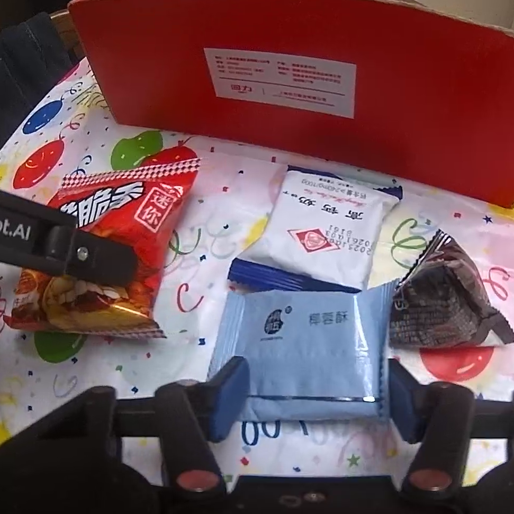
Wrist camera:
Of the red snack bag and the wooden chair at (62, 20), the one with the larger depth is the wooden chair.
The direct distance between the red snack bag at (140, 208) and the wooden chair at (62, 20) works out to 48.6 cm.
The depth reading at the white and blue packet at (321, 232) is 18.4 cm.
